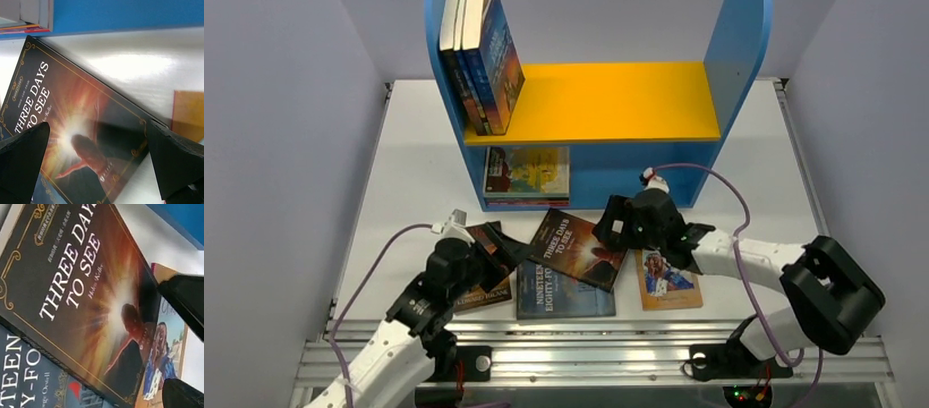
Does the surface at (28, 336) appear closer to the camera than the surface at (115, 368) in this picture?
=> Yes.
Does the surface at (191, 293) appear closer to the camera than the surface at (141, 374) in this picture?
=> Yes.
Does the surface at (63, 322) appear closer to the camera than the surface at (104, 356) in this picture?
=> Yes.
What's the camera's distance to the surface at (94, 388)? Give it in centimeters.
=> 27.2 cm.
